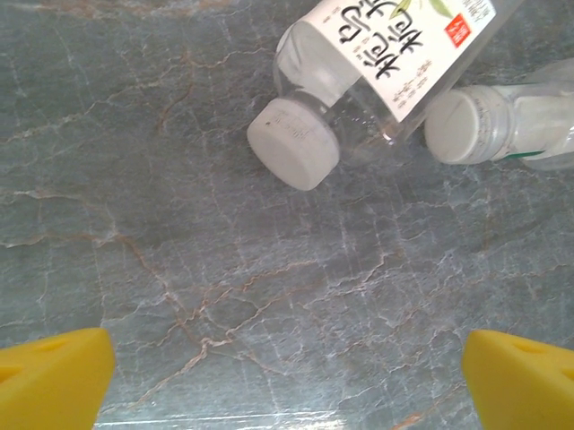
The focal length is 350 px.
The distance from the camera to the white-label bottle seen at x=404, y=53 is 14.9 cm.
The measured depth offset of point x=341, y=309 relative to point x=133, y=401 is 3.5 cm.
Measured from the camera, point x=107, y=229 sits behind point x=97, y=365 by 6.7 cm.
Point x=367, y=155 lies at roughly 16.7 cm from the camera.
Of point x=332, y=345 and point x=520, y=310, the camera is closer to point x=332, y=345.
